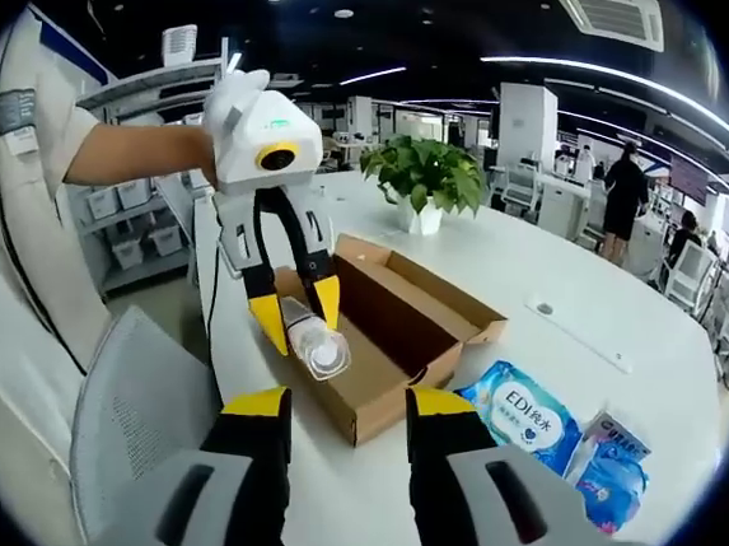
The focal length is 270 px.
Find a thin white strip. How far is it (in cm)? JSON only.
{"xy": [393, 70], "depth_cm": 431.9}
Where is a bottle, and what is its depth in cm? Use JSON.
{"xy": [323, 350], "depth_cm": 15.8}
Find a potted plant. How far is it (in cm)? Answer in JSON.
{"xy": [428, 176], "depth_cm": 66.9}
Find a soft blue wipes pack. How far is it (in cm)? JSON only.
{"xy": [520, 414], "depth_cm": 23.7}
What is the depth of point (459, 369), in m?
0.35
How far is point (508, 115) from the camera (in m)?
4.03
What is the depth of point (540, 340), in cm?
38.3
